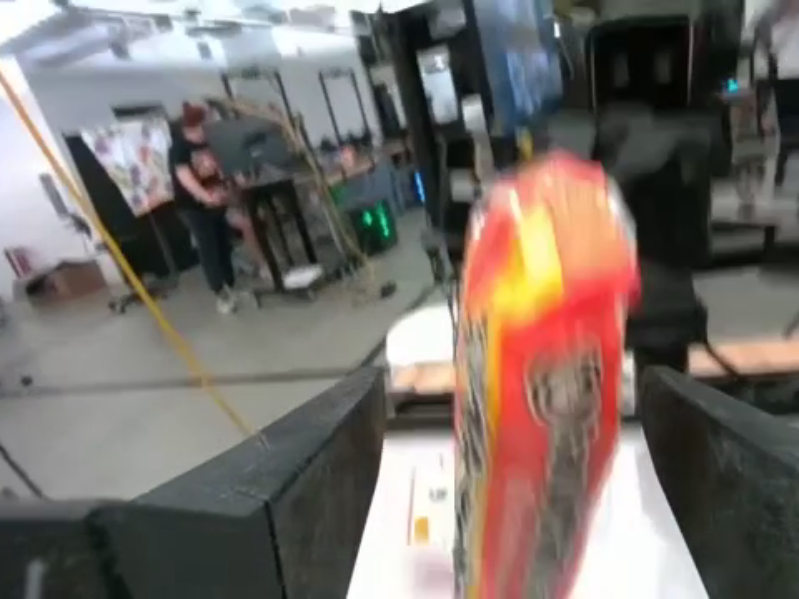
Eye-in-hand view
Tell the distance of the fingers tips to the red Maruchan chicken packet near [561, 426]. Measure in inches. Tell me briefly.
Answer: The red Maruchan chicken packet near [561, 426] lies roughly 0.7 in from the fingertips.
